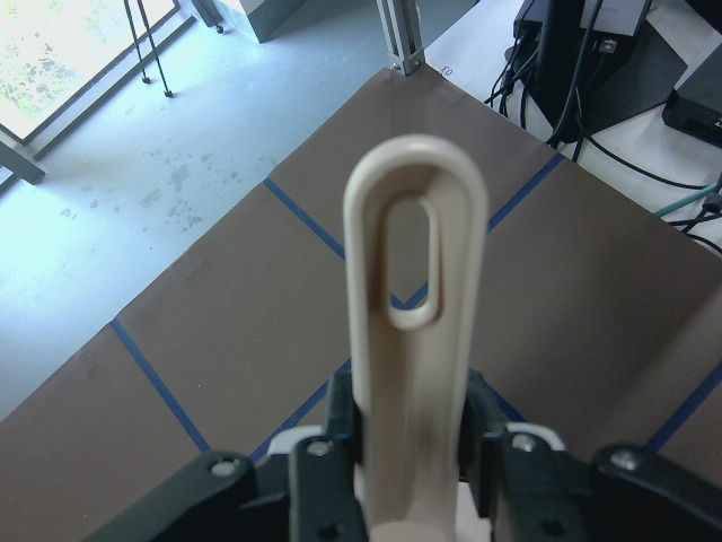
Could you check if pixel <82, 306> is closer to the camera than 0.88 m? No.
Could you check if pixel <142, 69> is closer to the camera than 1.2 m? No.
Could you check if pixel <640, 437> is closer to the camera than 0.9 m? Yes.
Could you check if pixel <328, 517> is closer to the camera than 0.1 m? Yes.
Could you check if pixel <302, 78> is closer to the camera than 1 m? No.
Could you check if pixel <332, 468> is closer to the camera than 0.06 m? No.
